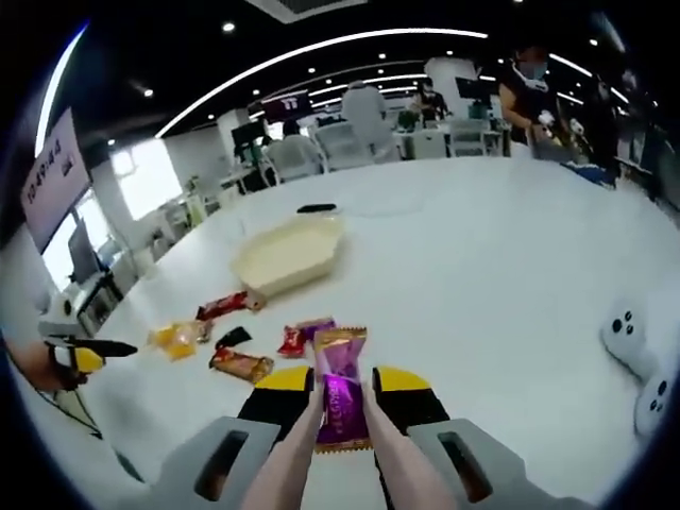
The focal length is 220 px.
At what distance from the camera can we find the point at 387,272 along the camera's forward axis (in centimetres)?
30.7

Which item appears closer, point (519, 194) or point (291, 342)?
point (291, 342)

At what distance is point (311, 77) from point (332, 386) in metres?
6.025

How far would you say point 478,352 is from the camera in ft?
0.570

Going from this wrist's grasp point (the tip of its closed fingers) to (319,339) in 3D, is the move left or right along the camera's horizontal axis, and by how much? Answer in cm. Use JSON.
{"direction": "left", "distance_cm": 2.8}

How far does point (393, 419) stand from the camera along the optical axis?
0.064m

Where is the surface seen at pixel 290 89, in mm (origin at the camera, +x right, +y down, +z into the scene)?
(-1327, -4342, 4263)

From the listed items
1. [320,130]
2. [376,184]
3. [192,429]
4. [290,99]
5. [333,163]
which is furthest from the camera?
[290,99]

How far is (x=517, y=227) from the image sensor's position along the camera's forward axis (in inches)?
12.37

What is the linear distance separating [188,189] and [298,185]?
11.665 feet

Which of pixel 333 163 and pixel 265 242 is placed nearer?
pixel 265 242

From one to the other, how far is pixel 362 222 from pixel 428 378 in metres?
0.343

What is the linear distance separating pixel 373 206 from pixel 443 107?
3.867 m

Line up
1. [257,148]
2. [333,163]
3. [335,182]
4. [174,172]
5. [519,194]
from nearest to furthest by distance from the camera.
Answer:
[519,194] < [335,182] < [333,163] < [257,148] < [174,172]

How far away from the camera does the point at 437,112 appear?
9.531 ft

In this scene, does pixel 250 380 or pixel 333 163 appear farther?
pixel 333 163

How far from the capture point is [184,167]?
395.9 centimetres

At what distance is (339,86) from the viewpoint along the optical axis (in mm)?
4417

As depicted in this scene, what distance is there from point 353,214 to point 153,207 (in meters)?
5.121

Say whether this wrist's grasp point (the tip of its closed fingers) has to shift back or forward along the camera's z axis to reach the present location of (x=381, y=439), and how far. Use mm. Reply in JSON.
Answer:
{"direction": "back", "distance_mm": 69}

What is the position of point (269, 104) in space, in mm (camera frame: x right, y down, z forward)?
(-917, -1962, 2155)

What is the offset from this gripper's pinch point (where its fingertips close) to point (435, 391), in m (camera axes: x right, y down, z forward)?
(0.066, 0.053, 0.031)

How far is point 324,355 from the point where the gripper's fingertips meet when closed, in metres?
0.024

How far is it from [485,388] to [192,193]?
4.301 meters

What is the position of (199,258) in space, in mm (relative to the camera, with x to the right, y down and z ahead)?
(-406, -14, 539)

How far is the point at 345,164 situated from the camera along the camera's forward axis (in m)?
1.776

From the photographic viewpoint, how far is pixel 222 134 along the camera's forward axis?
15.310ft
